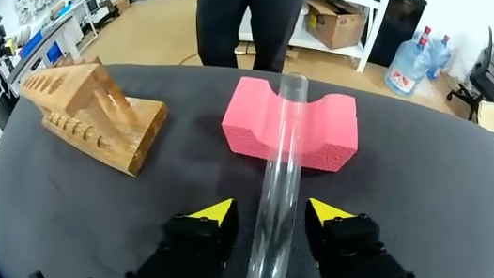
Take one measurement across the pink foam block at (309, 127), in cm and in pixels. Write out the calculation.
Physical size ≈ 8.2 cm
Edges: (225, 112), (358, 137)
Size in the image = sqrt((358 - 225)^2 + (137 - 112)^2) = 135 px
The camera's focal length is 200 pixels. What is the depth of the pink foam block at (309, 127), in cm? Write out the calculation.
Depth = focal length * physical size / size in the image = 200 * 8.2 / 135 = 12.1 cm
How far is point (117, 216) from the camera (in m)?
0.104
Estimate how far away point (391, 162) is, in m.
0.145
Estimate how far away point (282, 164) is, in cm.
10.9
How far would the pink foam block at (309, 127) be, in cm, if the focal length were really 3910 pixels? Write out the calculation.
Depth = focal length * physical size / size in the image = 3910 * 8.2 / 135 = 237.5 cm
